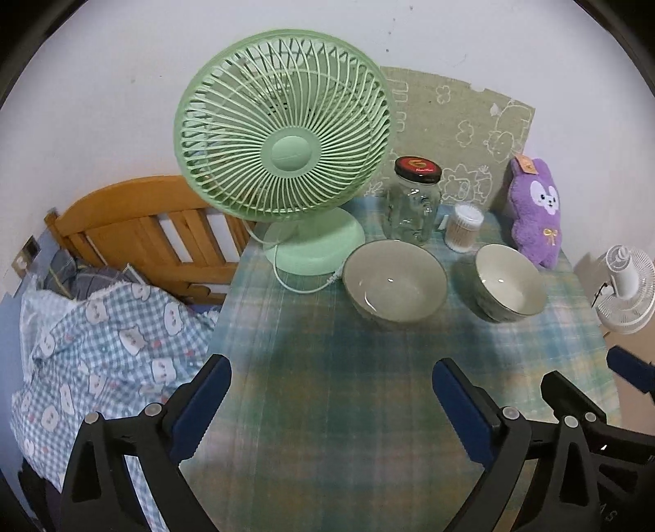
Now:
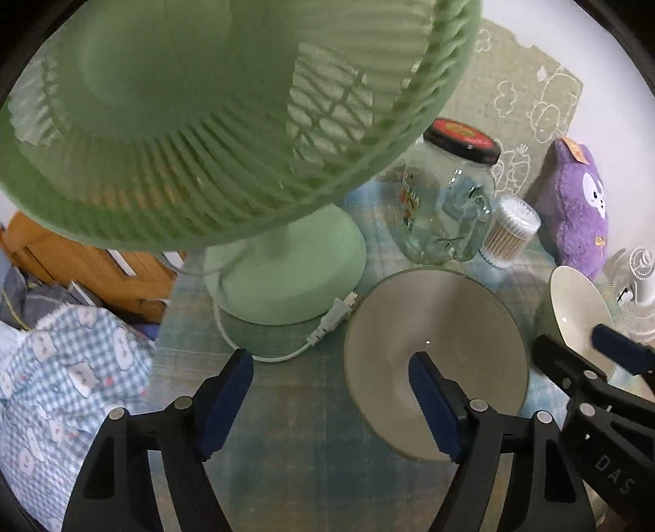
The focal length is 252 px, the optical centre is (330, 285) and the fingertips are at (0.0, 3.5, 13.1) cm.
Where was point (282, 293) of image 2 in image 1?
[313, 258]
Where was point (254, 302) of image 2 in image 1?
[296, 263]
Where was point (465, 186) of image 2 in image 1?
[417, 198]
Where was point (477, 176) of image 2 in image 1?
[426, 191]
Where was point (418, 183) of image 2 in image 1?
[393, 198]
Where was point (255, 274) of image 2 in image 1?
[298, 247]
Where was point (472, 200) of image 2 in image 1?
[421, 205]
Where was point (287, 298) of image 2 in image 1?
[316, 261]
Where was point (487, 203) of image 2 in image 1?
[433, 206]
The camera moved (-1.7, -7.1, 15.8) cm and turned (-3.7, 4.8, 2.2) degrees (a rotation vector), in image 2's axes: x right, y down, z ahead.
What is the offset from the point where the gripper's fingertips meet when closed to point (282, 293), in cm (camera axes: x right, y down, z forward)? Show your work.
In image 1: (313, 258)
Lens distortion: small
Corrected for the turn = (313, 258) rotated by (3.7, -4.8, -2.2) degrees = (290, 242)
Parallax in y = 242 - 293 = -51 px
Pixels from centre = 242 - 285 = -43 px
Depth = (focal length * move down - pixels from centre * move ahead) / parallax = (252 * (-7.1) - (-43) * 15.8) / (-51) = (-1789.2 - (-679.4)) / (-51) = -1109.8 / (-51) = 21.8 cm
Right of the camera = (x - centre x) * depth / focal length = (282 - 330) * 21.8 / 252 = -4.2 cm
Down from the camera = (y - centre y) * depth / focal length = (293 - 285) * 21.8 / 252 = 0.7 cm
From the fingertips = (right, down, depth) - fingertips = (-4.2, 0.7, 21.8) - (0.0, 3.5, 13.1) = (-4.2, -2.8, 8.7) cm
If I closed now, would that point be between the fingertips? no
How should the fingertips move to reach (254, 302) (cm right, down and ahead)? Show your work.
In image 1: (296, 263)
Lens distortion: small
Corrected for the turn = (296, 263) rotated by (3.7, -4.8, -2.2) degrees = (273, 248)
Parallax in y = 248 - 302 = -54 px
Pixels from centre = 248 - 285 = -37 px
Depth = (focal length * move down - pixels from centre * move ahead) / parallax = (252 * (-7.1) - (-37) * 15.8) / (-54) = (-1789.2 - (-584.6)) / (-54) = -1204.6 / (-54) = 22.3 cm
Right of the camera: about -6.9 cm
Down from the camera: about 1.5 cm
From the fingertips = (right, down, depth) - fingertips = (-6.9, 1.5, 22.3) - (0.0, 3.5, 13.1) = (-6.9, -2.0, 9.2) cm
If I closed now, would that point be between the fingertips? no
